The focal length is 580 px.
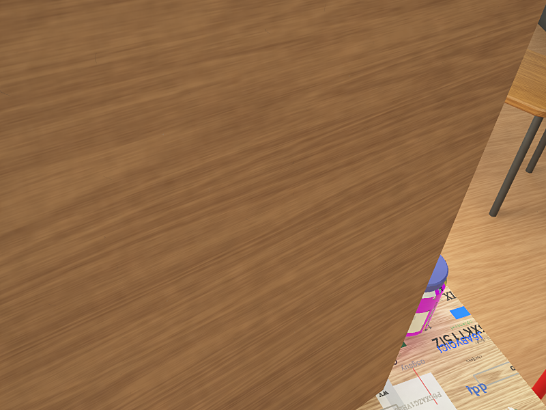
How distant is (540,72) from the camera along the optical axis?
203.5cm

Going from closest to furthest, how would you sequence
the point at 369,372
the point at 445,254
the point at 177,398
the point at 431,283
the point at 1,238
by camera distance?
the point at 1,238 → the point at 177,398 → the point at 369,372 → the point at 431,283 → the point at 445,254

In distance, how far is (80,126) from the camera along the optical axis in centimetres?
22.3

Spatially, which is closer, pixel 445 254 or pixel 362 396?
pixel 362 396

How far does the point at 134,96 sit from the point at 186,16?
3.7 cm

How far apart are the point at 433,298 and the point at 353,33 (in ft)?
1.68

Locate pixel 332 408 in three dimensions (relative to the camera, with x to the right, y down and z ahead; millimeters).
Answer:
(65, 223, 634)

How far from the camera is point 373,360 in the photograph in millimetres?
626

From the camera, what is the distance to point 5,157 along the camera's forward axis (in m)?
0.21

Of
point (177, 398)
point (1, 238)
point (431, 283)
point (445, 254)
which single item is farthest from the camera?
point (445, 254)

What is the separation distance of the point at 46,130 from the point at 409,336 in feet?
2.19

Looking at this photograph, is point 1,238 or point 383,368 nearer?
point 1,238

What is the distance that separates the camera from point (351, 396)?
65.4cm

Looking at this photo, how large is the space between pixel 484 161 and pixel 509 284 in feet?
2.26

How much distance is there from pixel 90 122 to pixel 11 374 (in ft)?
0.45

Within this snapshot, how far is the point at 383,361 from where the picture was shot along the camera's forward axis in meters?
0.65

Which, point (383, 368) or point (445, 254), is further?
point (445, 254)

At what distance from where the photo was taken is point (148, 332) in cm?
33.1

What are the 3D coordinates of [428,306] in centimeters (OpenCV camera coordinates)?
(19.9, 13.0, 74.2)

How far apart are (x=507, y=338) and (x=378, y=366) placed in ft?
4.03

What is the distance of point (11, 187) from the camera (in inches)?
8.65

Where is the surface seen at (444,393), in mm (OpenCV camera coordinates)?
(215, 236, 726)

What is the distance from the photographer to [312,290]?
1.420 feet
